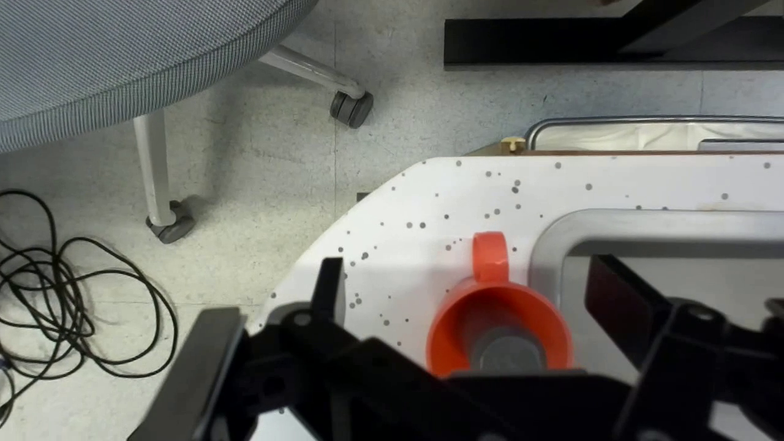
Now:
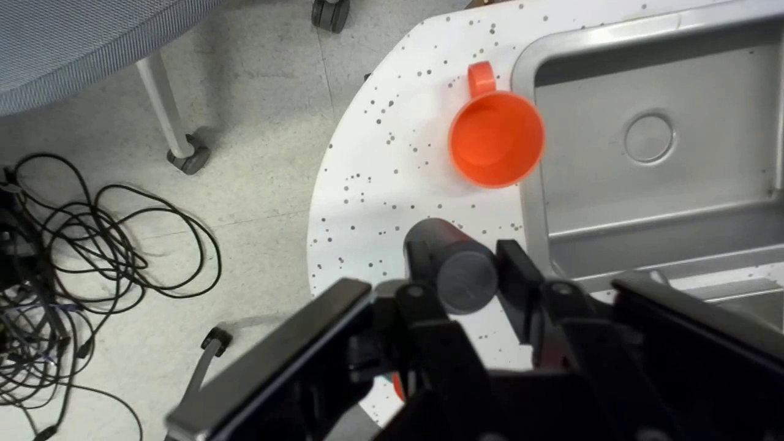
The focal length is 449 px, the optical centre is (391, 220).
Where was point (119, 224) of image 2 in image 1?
[77, 280]
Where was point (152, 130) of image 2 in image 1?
[141, 189]
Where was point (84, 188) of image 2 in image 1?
[52, 235]
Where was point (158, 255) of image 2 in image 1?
[111, 323]
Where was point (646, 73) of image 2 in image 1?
[706, 265]
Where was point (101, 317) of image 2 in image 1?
[28, 380]
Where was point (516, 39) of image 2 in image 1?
[546, 206]
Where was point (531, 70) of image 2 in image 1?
[562, 248]
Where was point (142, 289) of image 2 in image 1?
[81, 357]
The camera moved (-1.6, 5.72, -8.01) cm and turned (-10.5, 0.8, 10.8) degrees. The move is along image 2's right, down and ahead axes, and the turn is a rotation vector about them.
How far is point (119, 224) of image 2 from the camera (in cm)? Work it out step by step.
Match in image 1: (77, 280)
Lens distortion: small
With the camera's turn undone = (77, 280) rotated by (10.5, -0.8, -10.8) degrees = (83, 256)
Disparity in x = 83 − 119 = -36 px
Pixels from centre = 83 − 391 = -308 px
Depth = (focal length × move right − pixels from centre × move ahead) / disparity = (449 × (-1.6) − (-308) × (-8.01)) / (-36) = (-718.4 − 2467.08) / (-36) = -3185.48 / (-36) = 88.5 cm
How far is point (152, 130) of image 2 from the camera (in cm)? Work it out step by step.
Match in image 1: (141, 189)
Lens distortion: small
With the camera's turn undone = (141, 189) rotated by (10.5, -0.8, -10.8) degrees = (118, 154)
Disparity in x = 118 − 152 = -34 px
Pixels from centre = 118 − 391 = -273 px
Depth = (focal length × move right − pixels from centre × move ahead) / disparity = (449 × (-1.6) − (-273) × (-8.01)) / (-34) = (-718.4 − 2186.73) / (-34) = -2905.13 / (-34) = 85.4 cm
